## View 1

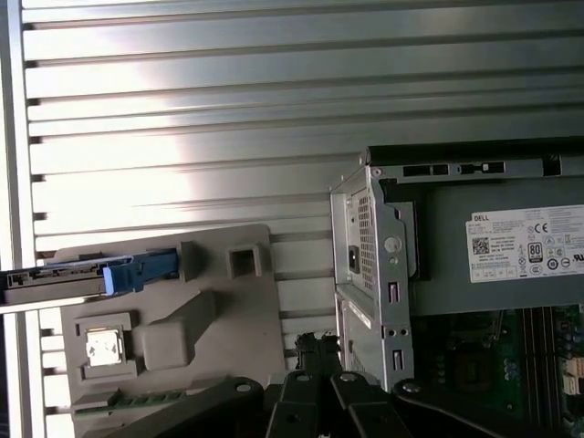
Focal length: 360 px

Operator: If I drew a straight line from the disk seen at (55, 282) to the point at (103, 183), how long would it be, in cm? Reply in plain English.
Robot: The 3D distance between the disk seen at (55, 282) and the point at (103, 183) comes to 18.1 cm.
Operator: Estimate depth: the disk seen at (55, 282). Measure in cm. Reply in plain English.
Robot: The distance between the lens and the disk seen at (55, 282) is 21.5 cm.
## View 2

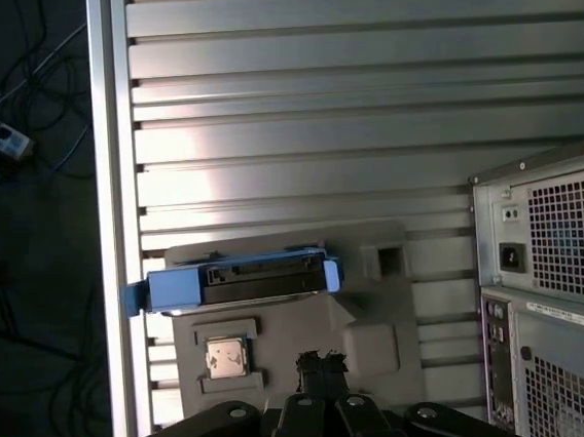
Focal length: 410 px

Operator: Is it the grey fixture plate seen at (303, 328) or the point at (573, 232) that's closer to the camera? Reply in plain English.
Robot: In the depth comparison of the grey fixture plate seen at (303, 328) and the point at (573, 232), the closer one is the point at (573, 232).
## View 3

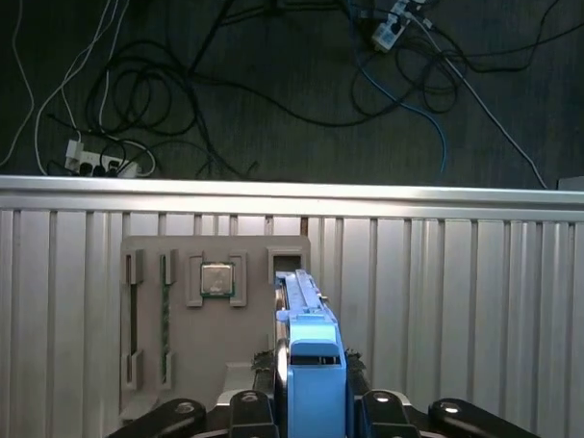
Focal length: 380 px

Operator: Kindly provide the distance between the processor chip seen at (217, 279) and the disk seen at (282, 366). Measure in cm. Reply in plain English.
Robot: The vector from the processor chip seen at (217, 279) to the disk seen at (282, 366) has a length of 28.0 cm.
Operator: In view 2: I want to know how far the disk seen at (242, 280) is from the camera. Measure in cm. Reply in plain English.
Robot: The disk seen at (242, 280) sits 21.7 cm from the camera.
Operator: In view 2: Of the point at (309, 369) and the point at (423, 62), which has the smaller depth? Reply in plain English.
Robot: Between the point at (423, 62) and the point at (309, 369), the nearer to the camera turns out to be the point at (309, 369).
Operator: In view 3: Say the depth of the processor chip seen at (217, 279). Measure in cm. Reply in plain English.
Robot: The camera sees the processor chip seen at (217, 279) at a depth of 40.4 cm.
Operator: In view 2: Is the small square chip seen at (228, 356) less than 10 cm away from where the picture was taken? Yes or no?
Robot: no
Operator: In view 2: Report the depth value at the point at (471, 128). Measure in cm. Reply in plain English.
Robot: The distance from the camera to the point at (471, 128) is 38.2 cm.
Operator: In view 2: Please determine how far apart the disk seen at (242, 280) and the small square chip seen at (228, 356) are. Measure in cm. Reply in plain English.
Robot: From the disk seen at (242, 280) to the small square chip seen at (228, 356) it is 15.8 cm.
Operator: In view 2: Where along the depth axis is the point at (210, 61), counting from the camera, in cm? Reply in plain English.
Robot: The point at (210, 61) is at a depth of 37.9 cm.
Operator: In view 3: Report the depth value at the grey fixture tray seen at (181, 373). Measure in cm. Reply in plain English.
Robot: The distance between the lens and the grey fixture tray seen at (181, 373) is 41.5 cm.
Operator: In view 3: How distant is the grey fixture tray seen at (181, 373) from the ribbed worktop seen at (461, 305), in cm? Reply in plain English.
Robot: The distance of the ribbed worktop seen at (461, 305) from the grey fixture tray seen at (181, 373) is about 32.7 cm.
